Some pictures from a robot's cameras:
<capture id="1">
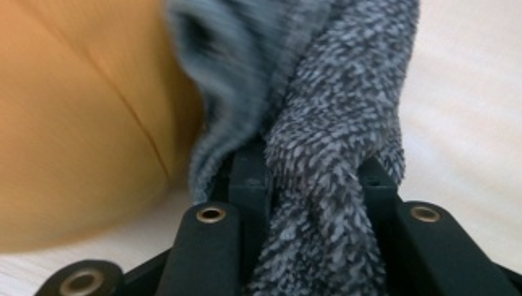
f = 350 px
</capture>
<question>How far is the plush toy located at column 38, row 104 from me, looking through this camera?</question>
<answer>0.082 meters from the camera.</answer>
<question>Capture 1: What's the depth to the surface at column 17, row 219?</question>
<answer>That's 0.097 meters.</answer>
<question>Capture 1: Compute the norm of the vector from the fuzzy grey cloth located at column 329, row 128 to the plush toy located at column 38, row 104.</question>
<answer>I get 0.067 meters.</answer>
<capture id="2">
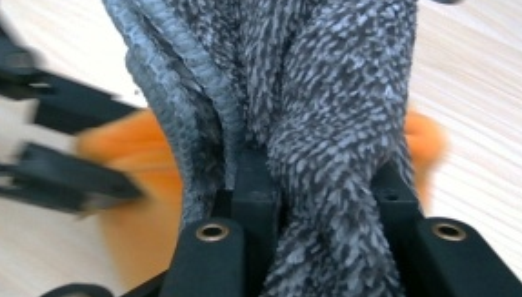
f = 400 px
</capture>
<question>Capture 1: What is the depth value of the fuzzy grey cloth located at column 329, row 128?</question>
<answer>Close to 0.078 meters.</answer>
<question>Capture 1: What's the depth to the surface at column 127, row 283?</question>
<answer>0.064 meters, roughly.</answer>
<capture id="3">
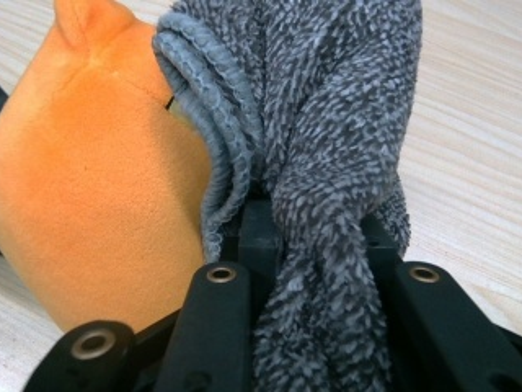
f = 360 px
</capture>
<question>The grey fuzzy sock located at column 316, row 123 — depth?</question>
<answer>Depth: 0.083 meters.</answer>
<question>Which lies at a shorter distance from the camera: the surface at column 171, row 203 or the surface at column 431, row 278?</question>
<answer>The surface at column 431, row 278 is closer.</answer>
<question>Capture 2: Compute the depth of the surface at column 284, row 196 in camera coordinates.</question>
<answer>It's 0.077 meters away.</answer>
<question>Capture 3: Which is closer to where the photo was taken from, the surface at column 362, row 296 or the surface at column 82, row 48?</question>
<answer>The surface at column 362, row 296 is closer to the camera.</answer>
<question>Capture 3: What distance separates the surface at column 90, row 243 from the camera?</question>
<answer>0.099 meters from the camera.</answer>
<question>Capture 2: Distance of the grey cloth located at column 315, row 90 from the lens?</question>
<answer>Close to 0.080 meters.</answer>
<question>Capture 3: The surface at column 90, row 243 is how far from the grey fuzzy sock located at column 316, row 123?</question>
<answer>The distance is about 0.070 meters.</answer>
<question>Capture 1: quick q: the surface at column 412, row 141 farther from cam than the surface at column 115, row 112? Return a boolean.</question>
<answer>true</answer>
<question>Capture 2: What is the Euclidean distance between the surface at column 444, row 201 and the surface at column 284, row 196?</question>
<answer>Around 0.215 meters, point to point.</answer>
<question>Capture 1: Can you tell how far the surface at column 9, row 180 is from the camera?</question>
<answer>Maybe 0.088 meters.</answer>
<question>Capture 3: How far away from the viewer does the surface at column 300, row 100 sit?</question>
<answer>0.087 meters or so.</answer>
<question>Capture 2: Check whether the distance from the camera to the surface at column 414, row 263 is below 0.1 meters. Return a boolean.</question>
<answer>true</answer>
